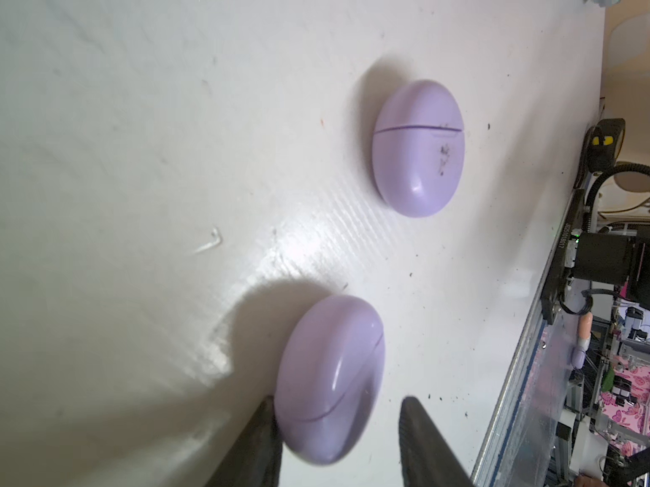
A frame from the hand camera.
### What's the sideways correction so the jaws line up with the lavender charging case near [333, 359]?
2 mm to the left.

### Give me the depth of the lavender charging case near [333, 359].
Around 79 mm.

